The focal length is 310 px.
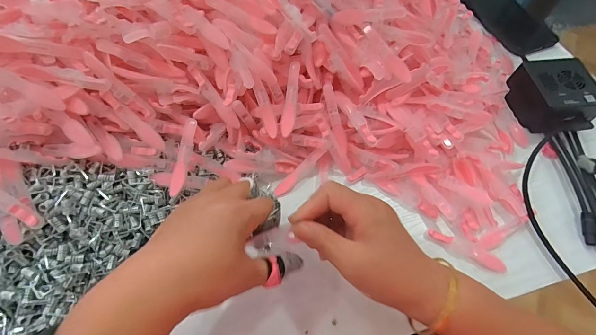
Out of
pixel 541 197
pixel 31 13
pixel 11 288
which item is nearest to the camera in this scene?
pixel 11 288

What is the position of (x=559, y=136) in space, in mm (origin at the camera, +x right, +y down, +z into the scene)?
(312, -36, 369)

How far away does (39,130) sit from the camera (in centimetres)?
27.8

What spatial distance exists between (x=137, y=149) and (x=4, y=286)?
0.157 meters

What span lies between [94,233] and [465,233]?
0.361 m

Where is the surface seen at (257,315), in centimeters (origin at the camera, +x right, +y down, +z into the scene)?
(-3.7, 13.6, 28.4)

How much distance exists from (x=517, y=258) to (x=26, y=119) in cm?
48.2

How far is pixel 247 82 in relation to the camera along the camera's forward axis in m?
0.306

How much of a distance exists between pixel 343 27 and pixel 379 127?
11.9cm

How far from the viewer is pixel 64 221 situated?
0.281 metres

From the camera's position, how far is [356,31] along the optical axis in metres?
0.343

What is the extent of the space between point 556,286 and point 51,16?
4.609 ft

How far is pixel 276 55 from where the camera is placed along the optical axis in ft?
1.051

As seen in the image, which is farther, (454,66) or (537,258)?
(454,66)

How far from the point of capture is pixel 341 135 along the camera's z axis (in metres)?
0.344

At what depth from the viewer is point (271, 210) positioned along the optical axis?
243mm

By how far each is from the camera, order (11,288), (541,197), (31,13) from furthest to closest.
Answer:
(541,197) → (31,13) → (11,288)

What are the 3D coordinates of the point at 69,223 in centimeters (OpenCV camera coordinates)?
(-20.9, 5.1, 28.3)

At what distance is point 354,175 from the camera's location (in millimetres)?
351

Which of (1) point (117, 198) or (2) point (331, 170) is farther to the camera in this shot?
(2) point (331, 170)

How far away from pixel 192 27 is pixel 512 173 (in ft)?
1.237

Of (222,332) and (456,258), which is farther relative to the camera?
(456,258)

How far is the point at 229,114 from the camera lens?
1.069ft
